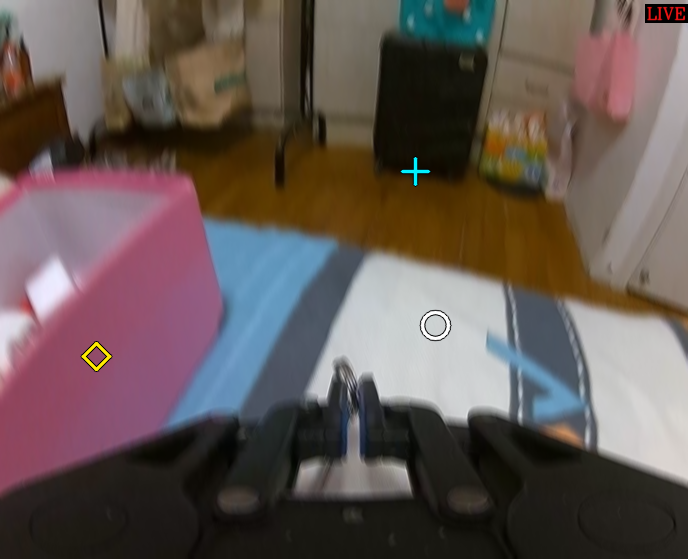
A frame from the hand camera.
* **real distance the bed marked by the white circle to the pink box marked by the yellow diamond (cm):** 22.4
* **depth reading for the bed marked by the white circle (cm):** 28.2
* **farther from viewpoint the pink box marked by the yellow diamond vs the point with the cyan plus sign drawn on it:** point with the cyan plus sign drawn on it
